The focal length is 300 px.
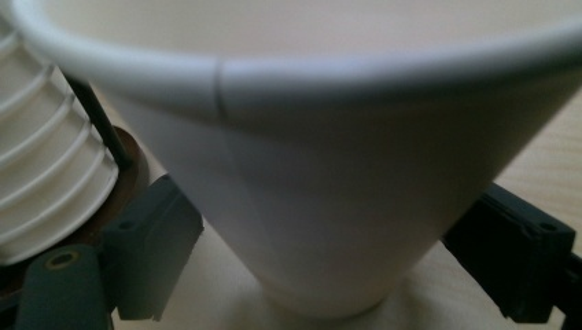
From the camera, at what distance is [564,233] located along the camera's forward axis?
0.061 meters

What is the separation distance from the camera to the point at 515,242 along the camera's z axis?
0.065 meters

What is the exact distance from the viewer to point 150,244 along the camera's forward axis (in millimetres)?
65

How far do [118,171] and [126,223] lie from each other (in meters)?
0.096

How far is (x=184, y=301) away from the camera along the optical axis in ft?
0.379

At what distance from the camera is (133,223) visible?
64 millimetres

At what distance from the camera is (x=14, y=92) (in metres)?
0.095

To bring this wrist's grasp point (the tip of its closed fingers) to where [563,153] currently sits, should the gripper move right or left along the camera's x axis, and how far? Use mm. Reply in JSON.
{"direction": "right", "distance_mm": 130}

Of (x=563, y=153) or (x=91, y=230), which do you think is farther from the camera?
(x=563, y=153)

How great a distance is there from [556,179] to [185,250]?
0.546 ft

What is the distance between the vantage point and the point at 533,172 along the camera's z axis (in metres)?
0.144

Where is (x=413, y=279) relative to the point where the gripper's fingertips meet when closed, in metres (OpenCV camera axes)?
(0.038, 0.037, 0.001)

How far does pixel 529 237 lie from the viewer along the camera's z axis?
62mm

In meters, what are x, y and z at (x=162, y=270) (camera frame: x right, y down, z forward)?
(-0.031, 0.025, 0.071)

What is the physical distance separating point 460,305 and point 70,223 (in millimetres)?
154

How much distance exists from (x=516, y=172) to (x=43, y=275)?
0.595ft

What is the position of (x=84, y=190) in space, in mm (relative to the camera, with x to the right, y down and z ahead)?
(-87, 11, 125)

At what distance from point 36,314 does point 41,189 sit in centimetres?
8.3

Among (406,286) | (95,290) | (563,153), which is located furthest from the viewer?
(563,153)

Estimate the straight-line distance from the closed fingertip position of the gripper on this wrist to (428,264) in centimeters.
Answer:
5.6

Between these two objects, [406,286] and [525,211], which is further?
[406,286]

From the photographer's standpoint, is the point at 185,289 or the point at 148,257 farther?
the point at 185,289

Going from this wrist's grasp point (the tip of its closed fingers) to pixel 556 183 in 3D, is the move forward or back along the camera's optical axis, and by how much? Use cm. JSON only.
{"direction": "forward", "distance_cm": 2.6}

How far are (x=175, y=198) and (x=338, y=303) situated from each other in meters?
0.059

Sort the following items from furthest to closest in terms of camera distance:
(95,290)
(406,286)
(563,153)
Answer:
1. (563,153)
2. (406,286)
3. (95,290)

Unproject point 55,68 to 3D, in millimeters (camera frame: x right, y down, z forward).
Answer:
(-90, -37, 113)

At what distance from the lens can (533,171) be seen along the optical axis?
0.475ft
